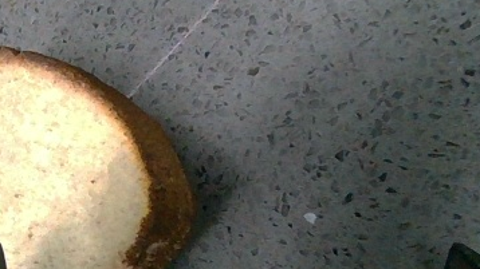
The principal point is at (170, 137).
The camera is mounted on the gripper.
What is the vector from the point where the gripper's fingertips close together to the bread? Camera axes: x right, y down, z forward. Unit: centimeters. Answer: -4.7, -0.4, 3.1
